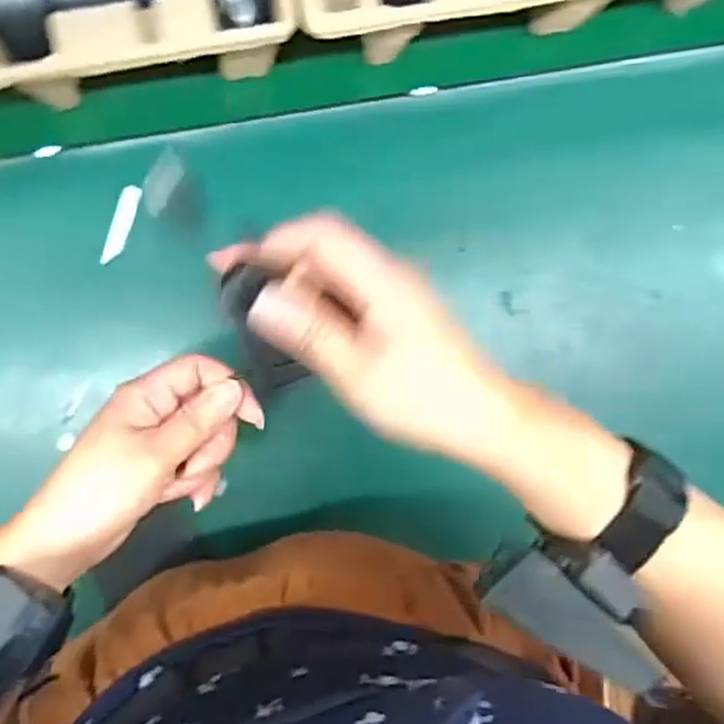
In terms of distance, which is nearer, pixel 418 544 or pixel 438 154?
pixel 418 544

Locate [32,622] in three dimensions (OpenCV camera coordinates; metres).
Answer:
(-0.126, 0.099, 0.274)

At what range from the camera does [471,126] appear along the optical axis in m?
0.583

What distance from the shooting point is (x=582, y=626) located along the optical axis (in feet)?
0.968

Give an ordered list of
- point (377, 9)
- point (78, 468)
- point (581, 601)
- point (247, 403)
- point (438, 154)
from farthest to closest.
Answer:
point (438, 154)
point (377, 9)
point (247, 403)
point (78, 468)
point (581, 601)

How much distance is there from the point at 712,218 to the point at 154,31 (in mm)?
418

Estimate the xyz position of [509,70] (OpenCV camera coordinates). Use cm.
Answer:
(11.6, -23.2, 58.5)

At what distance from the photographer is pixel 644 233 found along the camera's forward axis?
0.562 meters

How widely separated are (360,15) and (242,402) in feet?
0.801

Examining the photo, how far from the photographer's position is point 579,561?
29.5 cm

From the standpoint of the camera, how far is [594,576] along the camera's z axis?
293 millimetres

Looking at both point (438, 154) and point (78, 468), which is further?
point (438, 154)

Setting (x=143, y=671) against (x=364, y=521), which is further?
(x=364, y=521)

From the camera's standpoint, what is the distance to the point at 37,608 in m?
0.277

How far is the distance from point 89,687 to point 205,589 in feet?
0.243

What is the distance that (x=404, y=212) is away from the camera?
1.979 feet

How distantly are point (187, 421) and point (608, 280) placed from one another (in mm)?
358

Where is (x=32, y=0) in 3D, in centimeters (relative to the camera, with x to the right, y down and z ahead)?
(-19.4, -21.3, 41.0)

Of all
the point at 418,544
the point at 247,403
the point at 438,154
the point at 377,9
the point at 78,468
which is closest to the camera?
the point at 78,468

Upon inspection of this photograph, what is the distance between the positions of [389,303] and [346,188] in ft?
1.077

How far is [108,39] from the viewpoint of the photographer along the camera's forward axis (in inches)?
16.08

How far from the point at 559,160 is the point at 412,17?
187mm

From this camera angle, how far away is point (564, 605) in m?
0.296
